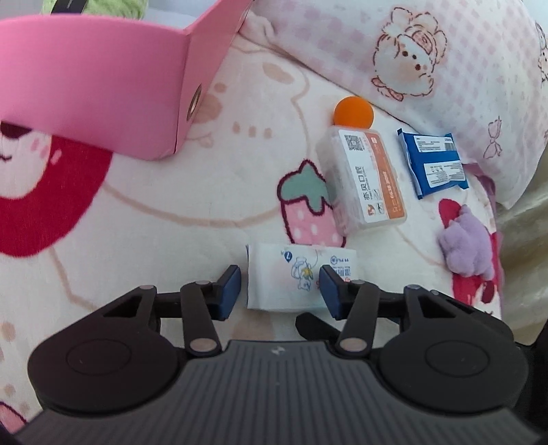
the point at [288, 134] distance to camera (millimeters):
214
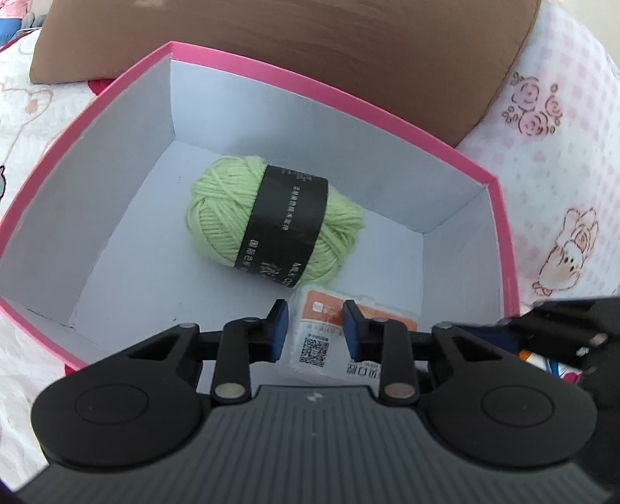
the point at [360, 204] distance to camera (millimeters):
277
